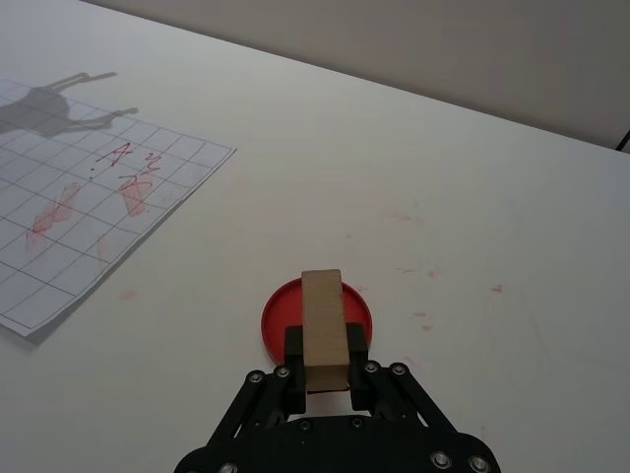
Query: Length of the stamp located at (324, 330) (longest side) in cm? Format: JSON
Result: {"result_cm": 5.1}
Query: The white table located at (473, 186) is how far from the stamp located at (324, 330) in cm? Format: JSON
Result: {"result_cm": 22.8}
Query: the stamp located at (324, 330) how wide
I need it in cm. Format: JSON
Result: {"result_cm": 1.8}
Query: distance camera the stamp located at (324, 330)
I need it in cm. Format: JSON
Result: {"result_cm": 16.1}
